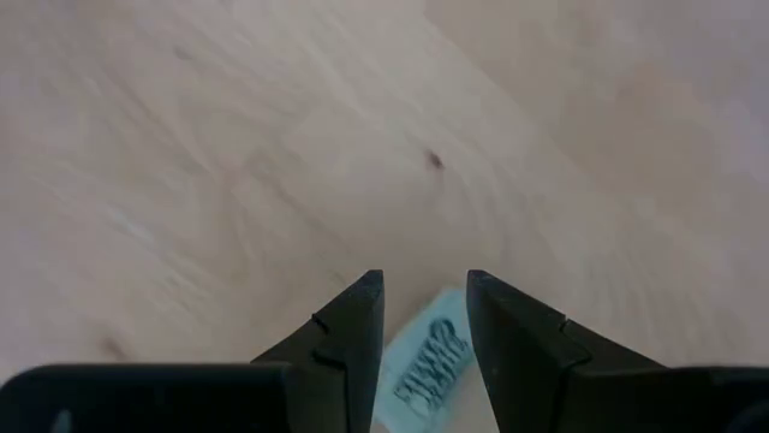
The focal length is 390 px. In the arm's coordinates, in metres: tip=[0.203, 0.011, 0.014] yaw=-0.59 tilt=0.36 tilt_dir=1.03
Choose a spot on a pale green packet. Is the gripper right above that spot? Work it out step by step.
Pale green packet: at (428, 355)
Going straight down, the gripper lands at: (418, 270)
Error right in the picture ≈ 0.004 m
Error up in the picture ≈ -0.030 m
Picture right, in the arm's axes = (cos(yaw), sin(yaw)) = (cos(-0.59), sin(-0.59)) = (0.831, -0.556)
Picture up, in the arm's axes = (-sin(yaw), cos(yaw)) = (0.556, 0.831)
Move = error right * picture right + error up * picture up = 0.004 * (0.831, -0.556) + (-0.030) * (0.556, 0.831) = (-0.013, -0.027) m
Target = tip + move = (0.203, 0.011) + (-0.013, -0.027) = (0.190, -0.016) m
Distance to move = sqrt((-0.013)^2 + (-0.027)^2) = 0.030 m
Lined up (within 0.02 m)? 0.030 >= 0.02, so no
